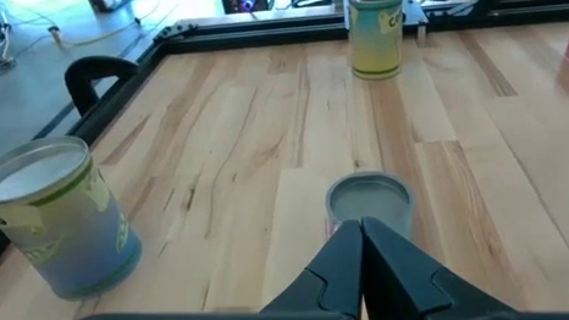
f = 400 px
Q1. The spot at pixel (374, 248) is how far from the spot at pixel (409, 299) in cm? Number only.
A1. 2.2

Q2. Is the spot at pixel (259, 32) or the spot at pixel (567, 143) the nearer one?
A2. spot at pixel (567, 143)

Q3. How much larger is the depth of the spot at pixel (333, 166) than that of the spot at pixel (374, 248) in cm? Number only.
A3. 29.2

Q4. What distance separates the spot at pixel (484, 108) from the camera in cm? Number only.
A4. 41.8

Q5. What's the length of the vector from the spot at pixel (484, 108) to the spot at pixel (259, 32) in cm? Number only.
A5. 38.3

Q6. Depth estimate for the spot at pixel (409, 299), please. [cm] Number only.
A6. 6.1

